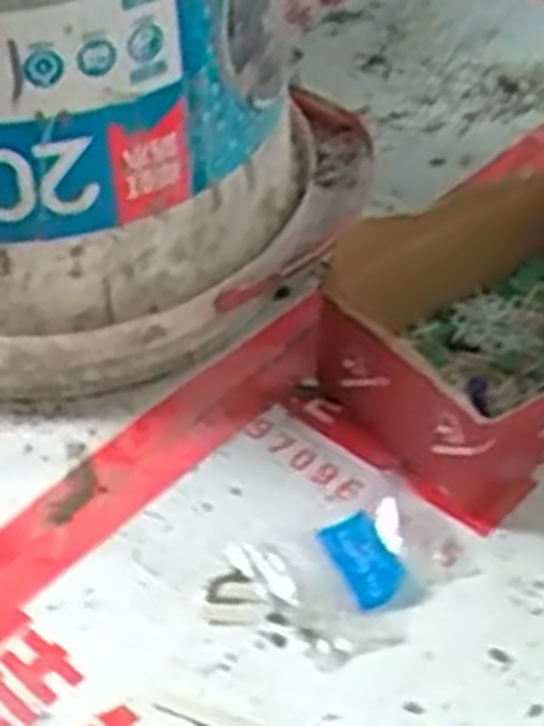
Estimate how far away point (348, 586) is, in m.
0.556
